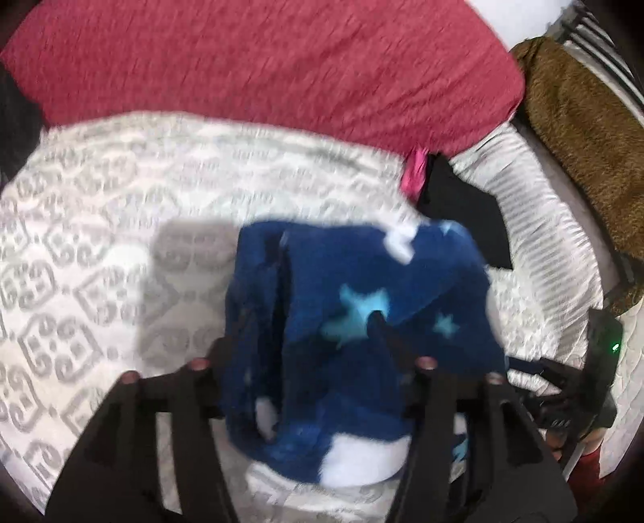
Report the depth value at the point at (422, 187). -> 44.4 cm
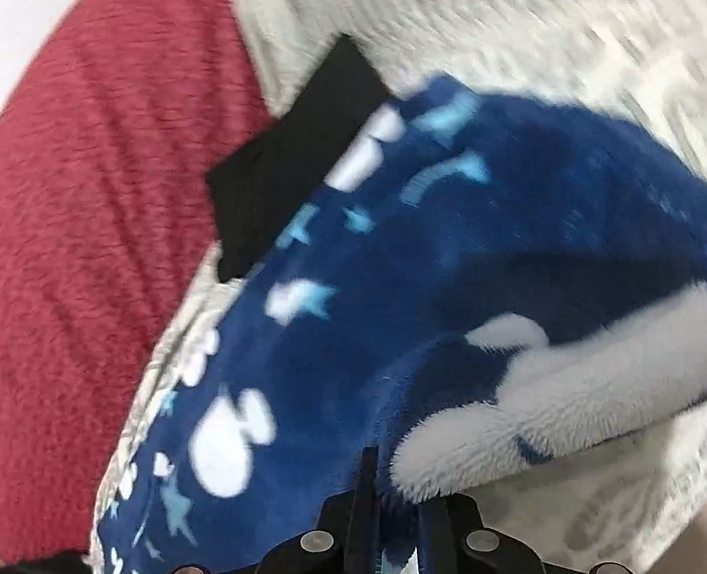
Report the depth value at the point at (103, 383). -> 58.8 cm
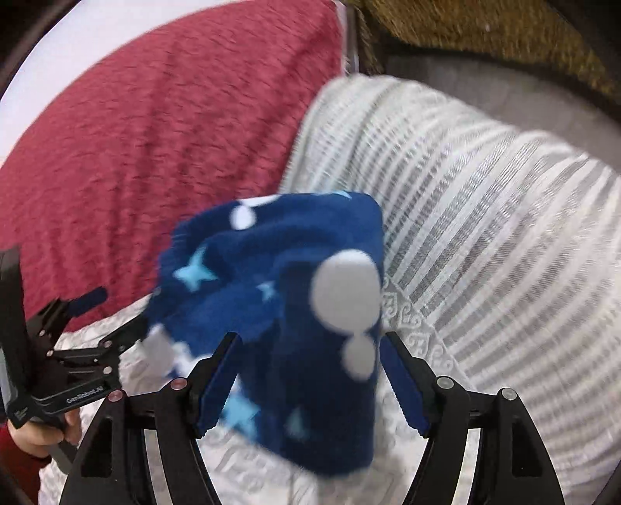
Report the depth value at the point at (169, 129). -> 31.0 cm
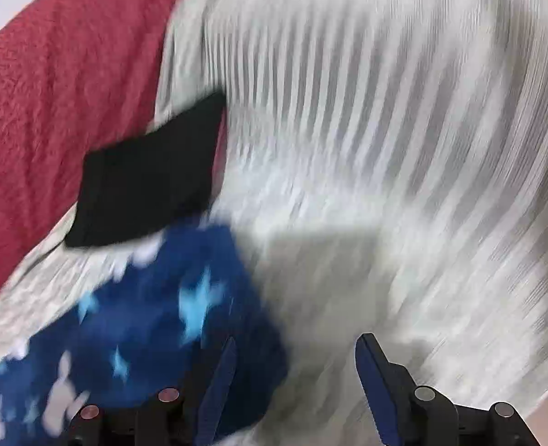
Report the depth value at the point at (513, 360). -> 11.6 cm
